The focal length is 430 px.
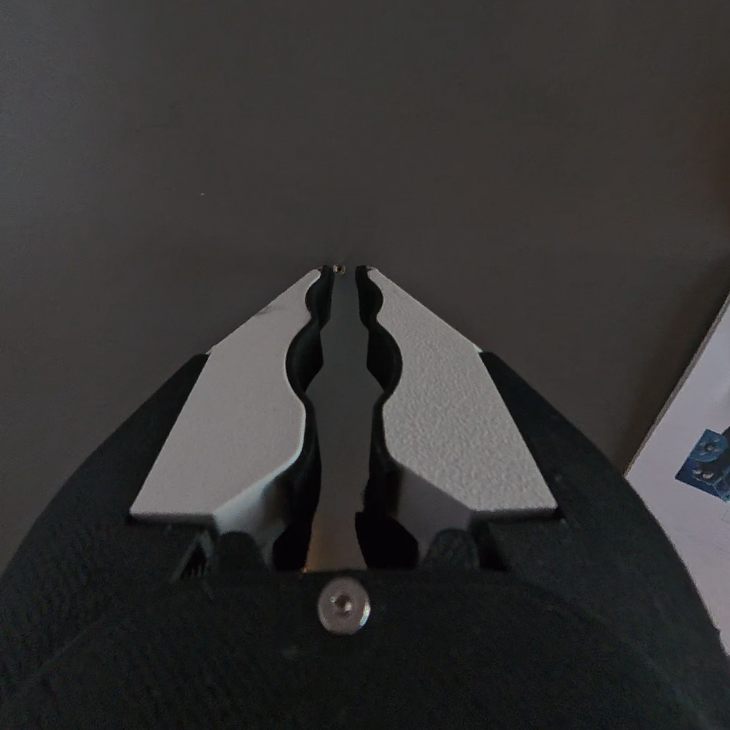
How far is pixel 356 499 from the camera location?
7.19 inches

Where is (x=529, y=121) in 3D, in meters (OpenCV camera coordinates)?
(0.057, -0.086, 0.139)

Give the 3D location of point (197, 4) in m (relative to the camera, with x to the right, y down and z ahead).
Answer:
(-0.058, -0.124, 0.129)

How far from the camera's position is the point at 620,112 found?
138 millimetres

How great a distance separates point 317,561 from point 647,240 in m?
0.18

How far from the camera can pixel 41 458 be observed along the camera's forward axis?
17.7cm

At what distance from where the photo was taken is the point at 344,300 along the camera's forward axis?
0.519 feet

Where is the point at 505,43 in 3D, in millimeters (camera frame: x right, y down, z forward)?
(47, -110, 132)

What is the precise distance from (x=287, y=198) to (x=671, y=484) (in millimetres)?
181

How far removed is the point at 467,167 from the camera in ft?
0.47

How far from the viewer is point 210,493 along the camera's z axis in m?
0.07

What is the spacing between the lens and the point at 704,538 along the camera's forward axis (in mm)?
180

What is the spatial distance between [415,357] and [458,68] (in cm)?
10.9

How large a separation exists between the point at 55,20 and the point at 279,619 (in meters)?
0.20

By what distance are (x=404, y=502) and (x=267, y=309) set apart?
60 mm

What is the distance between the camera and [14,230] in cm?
15.1

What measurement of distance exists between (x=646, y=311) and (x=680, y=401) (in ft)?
0.12

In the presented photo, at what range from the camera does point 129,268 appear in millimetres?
155
